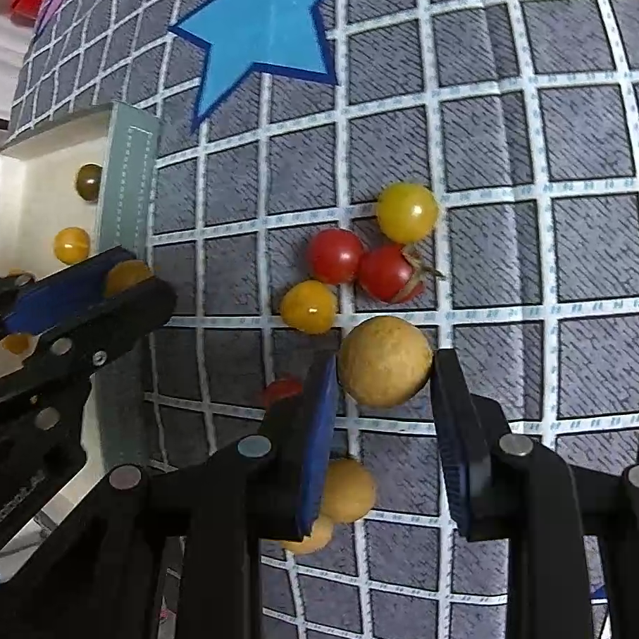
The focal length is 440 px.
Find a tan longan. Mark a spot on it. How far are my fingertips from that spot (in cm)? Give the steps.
Where the fingertips would meet: pixel (385, 375), depth ≈ 12.9 cm
Tan longan: pixel (386, 361), depth ≈ 11.0 cm
Forward = object depth − fingertip depth = 11.0 − 12.9 = -1.9 cm
Right of the fingertips ≈ 0.0 cm
Down from the fingertips ≈ -0.9 cm
Straight-line distance = √(forward² + right² + down²) = √((-1.9)² + 0.0² + (-0.9)²) = 2.1 cm
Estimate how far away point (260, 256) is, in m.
0.186
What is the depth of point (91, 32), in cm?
26.0
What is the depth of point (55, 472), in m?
0.068
